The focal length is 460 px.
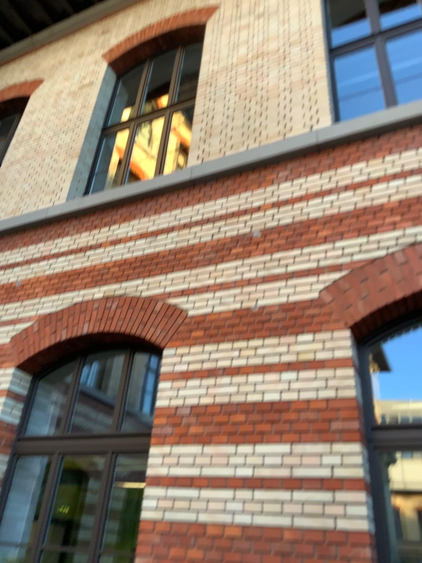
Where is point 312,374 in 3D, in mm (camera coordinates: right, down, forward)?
(721, 694, 3277)

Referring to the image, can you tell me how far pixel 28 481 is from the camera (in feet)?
13.7

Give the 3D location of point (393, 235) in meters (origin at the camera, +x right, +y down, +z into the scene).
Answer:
(1.40, -0.31, 3.55)

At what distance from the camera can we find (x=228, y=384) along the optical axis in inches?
138

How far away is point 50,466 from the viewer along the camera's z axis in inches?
159

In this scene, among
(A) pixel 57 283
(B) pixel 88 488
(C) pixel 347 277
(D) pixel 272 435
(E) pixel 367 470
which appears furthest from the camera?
(A) pixel 57 283

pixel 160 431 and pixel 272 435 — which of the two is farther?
pixel 160 431

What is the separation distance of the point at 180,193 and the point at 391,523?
343 cm

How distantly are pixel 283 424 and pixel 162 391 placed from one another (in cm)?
104

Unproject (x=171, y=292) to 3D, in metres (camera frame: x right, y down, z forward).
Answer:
(-0.35, 0.15, 4.20)

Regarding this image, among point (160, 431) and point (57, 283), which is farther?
point (57, 283)

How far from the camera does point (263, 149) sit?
14.8 ft

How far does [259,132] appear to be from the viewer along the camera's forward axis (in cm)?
484

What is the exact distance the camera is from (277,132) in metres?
4.77

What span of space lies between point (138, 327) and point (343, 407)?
76.1 inches

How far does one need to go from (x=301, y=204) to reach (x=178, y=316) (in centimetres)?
146

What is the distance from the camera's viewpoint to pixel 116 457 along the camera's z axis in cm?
385

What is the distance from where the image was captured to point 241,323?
3.71 m

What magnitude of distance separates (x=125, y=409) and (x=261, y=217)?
83.1 inches

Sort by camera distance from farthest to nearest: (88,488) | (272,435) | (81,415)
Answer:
(81,415)
(88,488)
(272,435)

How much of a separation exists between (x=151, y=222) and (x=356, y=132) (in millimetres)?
2159

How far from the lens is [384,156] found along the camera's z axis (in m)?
3.93

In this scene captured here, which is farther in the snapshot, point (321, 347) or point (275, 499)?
point (321, 347)
